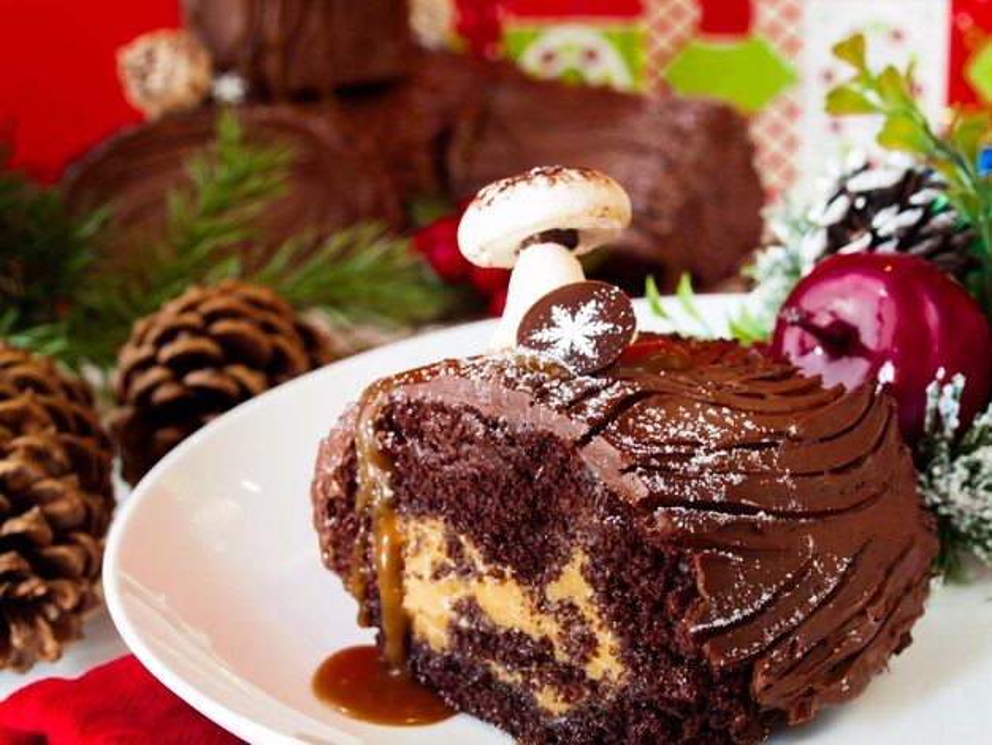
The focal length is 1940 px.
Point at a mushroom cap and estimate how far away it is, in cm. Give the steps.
Position in the image: (542, 213)
Opposite edges: (458, 230), (626, 195)
Apparent size = √((626 - 458)² + (230 - 195)²) = 172 px
Actual size ≈ 3.4 cm
Distance = focal length × actual size / apparent size = 1940 × 3.4 / 172 = 38.3 cm
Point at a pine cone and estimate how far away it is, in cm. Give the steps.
Position in the image: (205, 365)
Opposite edges: (113, 425), (290, 308)
Apparent size = √((290 - 113)² + (425 - 308)²) = 212 px
Actual size ≈ 5.7 cm
Distance = focal length × actual size / apparent size = 1940 × 5.7 / 212 = 52.2 cm
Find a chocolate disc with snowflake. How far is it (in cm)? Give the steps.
Position in the image: (580, 325)
Opposite edges: (517, 332), (636, 319)
Apparent size = √((636 - 517)² + (332 - 319)²) = 120 px
Actual size ≈ 2.3 cm
Distance = focal length × actual size / apparent size = 1940 × 2.3 / 120 = 37.2 cm
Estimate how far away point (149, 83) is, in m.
0.733
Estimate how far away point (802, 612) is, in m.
0.354
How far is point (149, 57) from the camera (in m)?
0.733
